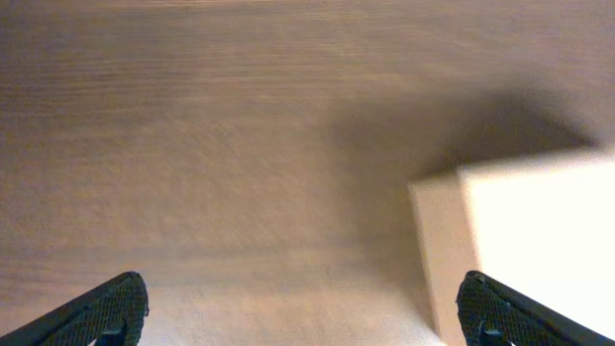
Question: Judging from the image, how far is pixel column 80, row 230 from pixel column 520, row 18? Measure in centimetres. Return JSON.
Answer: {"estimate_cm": 46.9}

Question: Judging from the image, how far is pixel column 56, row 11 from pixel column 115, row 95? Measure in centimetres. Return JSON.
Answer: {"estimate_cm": 11.3}

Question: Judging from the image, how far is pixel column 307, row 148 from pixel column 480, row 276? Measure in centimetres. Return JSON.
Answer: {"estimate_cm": 22.4}

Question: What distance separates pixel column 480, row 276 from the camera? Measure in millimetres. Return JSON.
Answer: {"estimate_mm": 87}

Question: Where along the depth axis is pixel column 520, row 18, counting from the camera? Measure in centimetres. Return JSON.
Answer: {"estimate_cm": 31.8}

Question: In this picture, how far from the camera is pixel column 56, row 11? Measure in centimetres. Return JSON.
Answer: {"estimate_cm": 32.3}

